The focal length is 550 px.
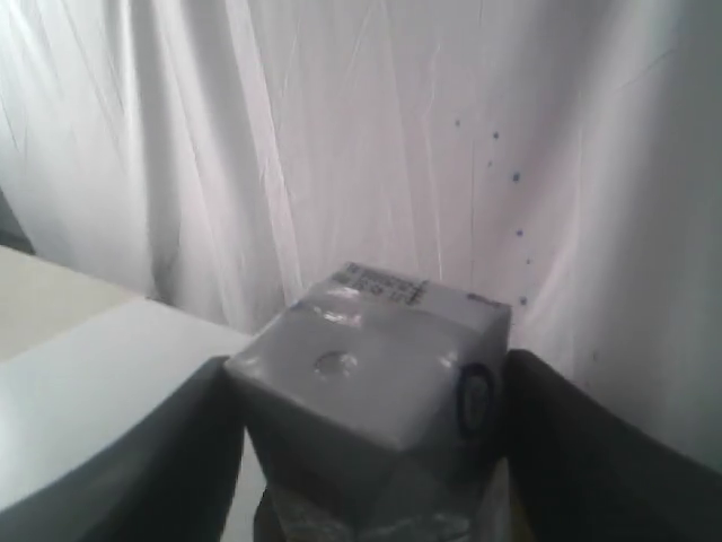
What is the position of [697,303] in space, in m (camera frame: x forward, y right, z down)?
(0.522, 0.314, 0.052)

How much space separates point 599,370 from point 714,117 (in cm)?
30.1

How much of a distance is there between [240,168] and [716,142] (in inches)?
22.97

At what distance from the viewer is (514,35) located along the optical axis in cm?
51.0

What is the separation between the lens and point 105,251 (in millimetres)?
1200

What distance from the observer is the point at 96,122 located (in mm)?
1024

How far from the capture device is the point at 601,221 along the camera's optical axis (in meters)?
0.537

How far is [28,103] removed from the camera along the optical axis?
117.8 centimetres

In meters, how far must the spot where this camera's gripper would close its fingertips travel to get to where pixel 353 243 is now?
0.616

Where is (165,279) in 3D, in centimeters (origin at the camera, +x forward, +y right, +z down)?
(106.6, -37.2, 6.1)

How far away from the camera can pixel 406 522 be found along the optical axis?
0.294ft

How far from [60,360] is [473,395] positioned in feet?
3.273

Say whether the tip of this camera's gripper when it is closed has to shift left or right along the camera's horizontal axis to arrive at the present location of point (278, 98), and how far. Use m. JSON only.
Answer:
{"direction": "left", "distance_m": 0.105}

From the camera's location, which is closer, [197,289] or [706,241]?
[706,241]

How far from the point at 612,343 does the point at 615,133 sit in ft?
0.756

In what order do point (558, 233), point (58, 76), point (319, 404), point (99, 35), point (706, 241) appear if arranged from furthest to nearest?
point (58, 76) → point (99, 35) → point (558, 233) → point (706, 241) → point (319, 404)

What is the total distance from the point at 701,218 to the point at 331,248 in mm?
436

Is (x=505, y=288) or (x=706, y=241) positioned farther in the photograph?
(x=505, y=288)

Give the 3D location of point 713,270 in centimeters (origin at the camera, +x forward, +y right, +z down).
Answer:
(50.0, 31.5, 2.0)

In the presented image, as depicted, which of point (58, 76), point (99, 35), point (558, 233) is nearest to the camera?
point (558, 233)

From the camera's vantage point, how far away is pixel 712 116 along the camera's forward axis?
445 mm

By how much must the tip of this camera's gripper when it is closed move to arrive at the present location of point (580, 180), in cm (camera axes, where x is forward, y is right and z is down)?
(40.8, 20.8, -9.6)

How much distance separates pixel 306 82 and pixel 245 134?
150mm

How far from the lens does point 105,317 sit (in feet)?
3.478

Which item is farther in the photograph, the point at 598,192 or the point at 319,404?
the point at 598,192

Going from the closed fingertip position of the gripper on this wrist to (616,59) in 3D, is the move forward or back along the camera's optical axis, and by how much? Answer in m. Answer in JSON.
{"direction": "forward", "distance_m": 0.352}

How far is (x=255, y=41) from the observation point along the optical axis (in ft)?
2.337
